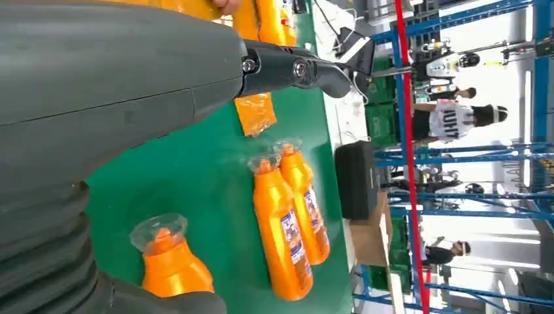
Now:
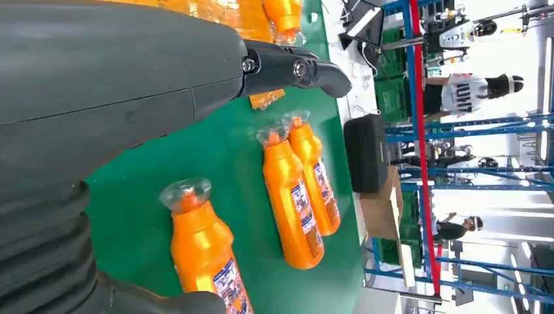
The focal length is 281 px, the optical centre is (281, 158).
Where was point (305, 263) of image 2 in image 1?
[293, 294]
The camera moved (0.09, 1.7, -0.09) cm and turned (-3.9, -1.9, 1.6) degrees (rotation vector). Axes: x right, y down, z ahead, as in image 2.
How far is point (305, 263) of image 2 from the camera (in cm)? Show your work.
Same point in image 1: (293, 294)
Lens distortion: small
Corrected for the turn = (293, 294) rotated by (3.9, 1.9, -1.6) degrees = (305, 271)
Disparity in y = 271 − 263 = 8 px, too small to triangulate
Depth by eye ≈ 53.9 cm
